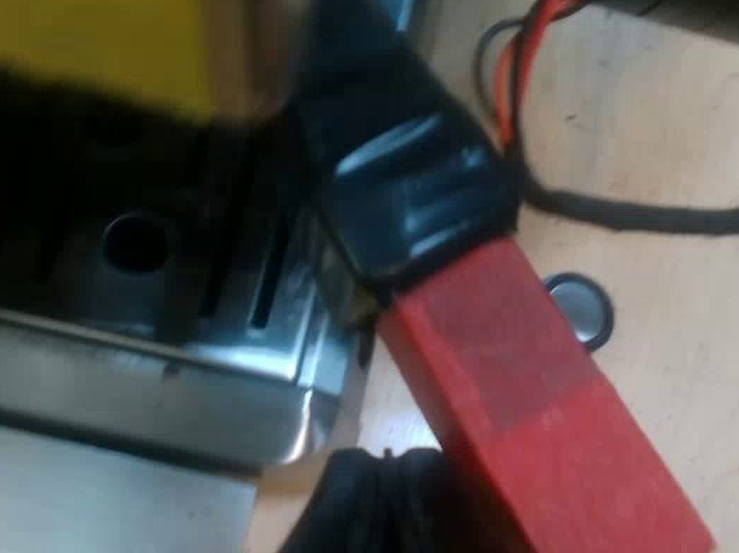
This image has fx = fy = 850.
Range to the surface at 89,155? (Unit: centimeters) 25.4 centimeters.
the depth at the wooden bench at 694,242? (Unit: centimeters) 33.8 centimeters.
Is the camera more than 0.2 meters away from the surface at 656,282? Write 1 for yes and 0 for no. 1
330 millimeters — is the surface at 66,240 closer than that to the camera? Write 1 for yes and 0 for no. 1
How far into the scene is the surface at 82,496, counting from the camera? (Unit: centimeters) 22.8 centimeters.
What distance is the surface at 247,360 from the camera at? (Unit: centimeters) 24.2 centimeters.
